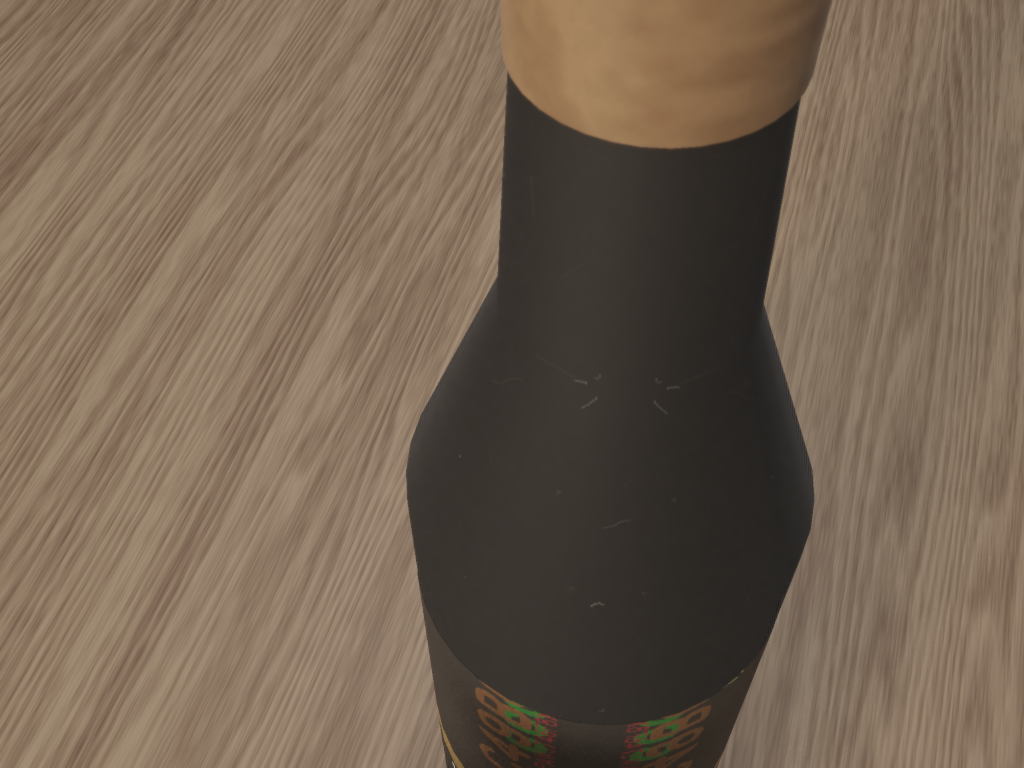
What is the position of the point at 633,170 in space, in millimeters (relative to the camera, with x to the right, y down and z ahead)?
(11, -19, 107)

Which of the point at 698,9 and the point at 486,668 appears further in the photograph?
the point at 486,668

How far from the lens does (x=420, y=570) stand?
6.96 inches

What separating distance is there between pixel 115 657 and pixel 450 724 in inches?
5.03

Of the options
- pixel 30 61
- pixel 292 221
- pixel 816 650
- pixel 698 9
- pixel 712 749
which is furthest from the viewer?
pixel 30 61

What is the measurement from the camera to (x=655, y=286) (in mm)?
118

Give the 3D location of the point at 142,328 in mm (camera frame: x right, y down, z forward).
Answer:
(-116, -17, 369)

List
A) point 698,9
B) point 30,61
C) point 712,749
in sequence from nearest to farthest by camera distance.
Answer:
point 698,9 < point 712,749 < point 30,61

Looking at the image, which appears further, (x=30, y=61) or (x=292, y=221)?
(x=30, y=61)

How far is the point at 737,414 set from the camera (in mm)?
139

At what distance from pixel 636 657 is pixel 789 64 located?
0.276 ft

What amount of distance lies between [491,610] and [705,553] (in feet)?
0.10

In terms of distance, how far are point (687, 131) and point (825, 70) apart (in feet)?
1.21

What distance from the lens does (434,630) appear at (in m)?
0.19

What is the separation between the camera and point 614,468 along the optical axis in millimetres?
138

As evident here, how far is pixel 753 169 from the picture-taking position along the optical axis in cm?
11.0

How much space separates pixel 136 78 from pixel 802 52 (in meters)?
0.39

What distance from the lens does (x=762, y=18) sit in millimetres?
94

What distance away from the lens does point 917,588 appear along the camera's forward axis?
0.31 meters

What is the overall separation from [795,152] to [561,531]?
304 mm

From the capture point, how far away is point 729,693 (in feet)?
0.60

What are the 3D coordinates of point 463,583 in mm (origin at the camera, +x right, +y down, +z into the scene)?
(-7, 27, 159)
